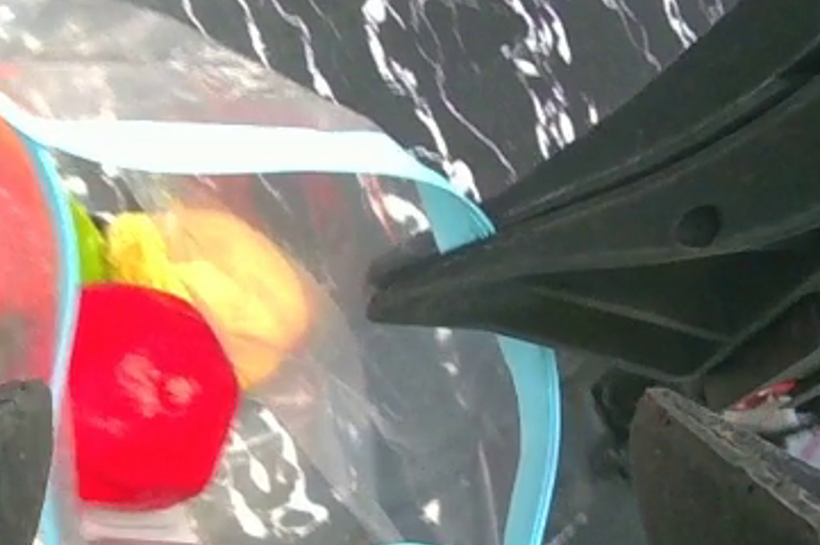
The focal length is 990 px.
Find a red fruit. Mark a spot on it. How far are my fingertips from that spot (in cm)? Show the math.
Where the fingertips would meet: pixel (336, 406), depth ≈ 14.9 cm
Red fruit: pixel (146, 396), depth ≈ 29.0 cm
Ahead = object depth - fingertip depth = 29.0 - 14.9 = 14.1 cm
Right of the fingertips ≈ -5.8 cm
Down from the fingertips ≈ 1.4 cm
Straight-line distance = √(ahead² + right² + down²) = √(14.1² + (-5.8)² + 1.4²) = 15.3 cm
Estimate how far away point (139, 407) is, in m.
0.289
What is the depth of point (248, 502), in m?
0.438
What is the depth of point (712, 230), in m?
0.180
